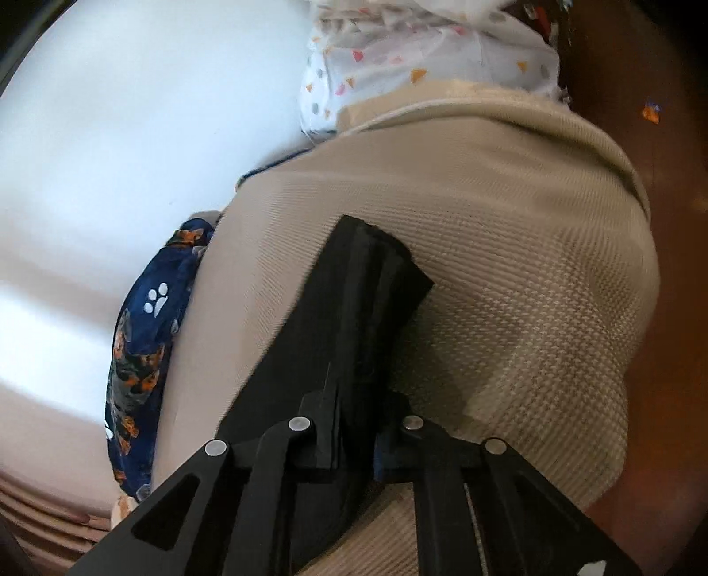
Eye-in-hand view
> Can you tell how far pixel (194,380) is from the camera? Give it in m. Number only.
0.342
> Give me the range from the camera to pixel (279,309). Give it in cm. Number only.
22.8
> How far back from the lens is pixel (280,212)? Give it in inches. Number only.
11.7
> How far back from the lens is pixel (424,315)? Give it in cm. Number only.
13.6
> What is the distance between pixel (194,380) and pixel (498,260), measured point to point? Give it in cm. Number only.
40.1
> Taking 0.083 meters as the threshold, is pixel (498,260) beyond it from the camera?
Yes
